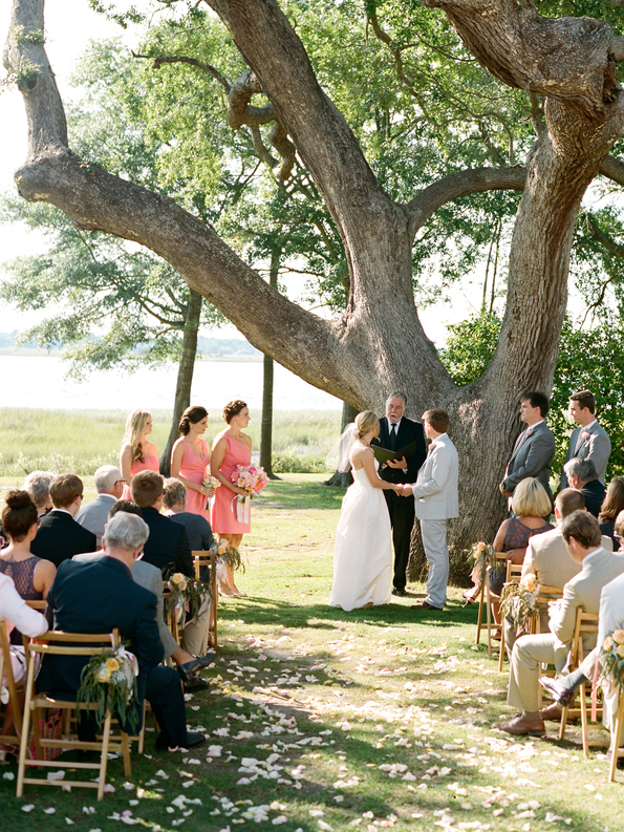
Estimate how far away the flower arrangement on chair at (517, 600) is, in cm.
661.3
